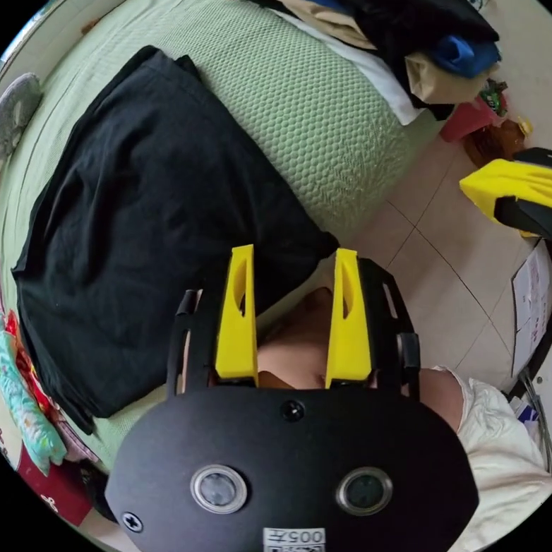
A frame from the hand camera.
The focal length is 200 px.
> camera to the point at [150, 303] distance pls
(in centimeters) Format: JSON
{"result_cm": 20.6}
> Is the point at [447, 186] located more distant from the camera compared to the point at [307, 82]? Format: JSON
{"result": true}
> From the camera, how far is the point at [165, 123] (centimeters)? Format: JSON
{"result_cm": 17.1}
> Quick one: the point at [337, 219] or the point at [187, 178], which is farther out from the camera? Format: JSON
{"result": "point at [337, 219]"}
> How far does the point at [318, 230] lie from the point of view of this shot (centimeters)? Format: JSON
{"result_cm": 19.5}
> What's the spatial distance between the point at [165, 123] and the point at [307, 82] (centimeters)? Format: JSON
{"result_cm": 17.2}
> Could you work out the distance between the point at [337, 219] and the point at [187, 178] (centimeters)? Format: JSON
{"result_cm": 17.1}
